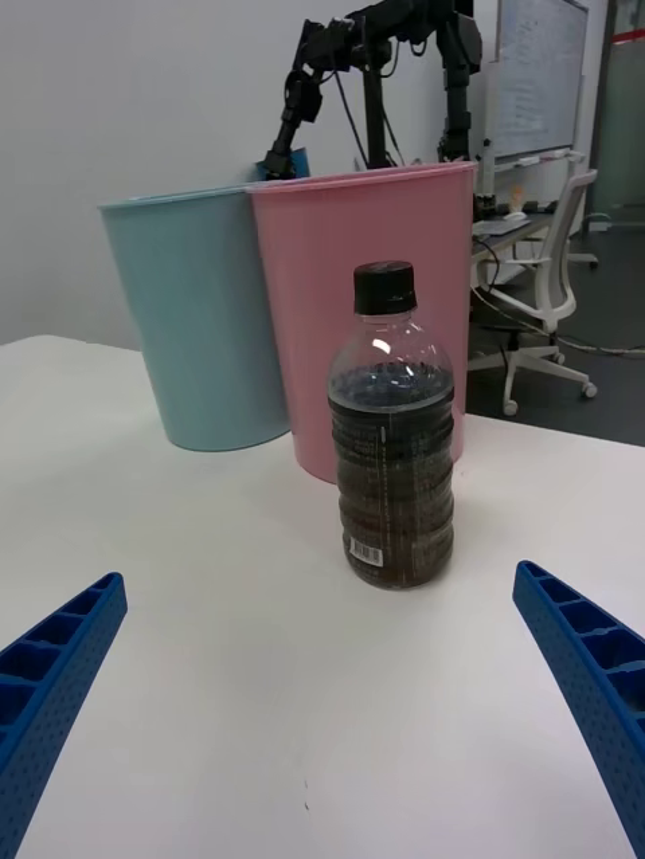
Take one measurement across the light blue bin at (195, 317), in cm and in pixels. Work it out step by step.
Actual size ≈ 21.8 cm
Edges: (174, 196), (218, 449)
Size in pixels = √((218 - 174)² + (449 - 196)²) = 257 px
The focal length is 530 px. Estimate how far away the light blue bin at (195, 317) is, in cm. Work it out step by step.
Distance = focal length · actual size / size in pixels = 530 · 21.8 / 257 = 45.0 cm
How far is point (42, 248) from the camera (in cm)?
147.4
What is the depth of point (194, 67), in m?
1.711
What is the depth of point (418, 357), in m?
0.265
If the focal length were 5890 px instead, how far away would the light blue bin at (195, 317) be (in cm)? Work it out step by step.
Distance = focal length · actual size / size in pixels = 5890 · 21.8 / 257 = 499.6 cm
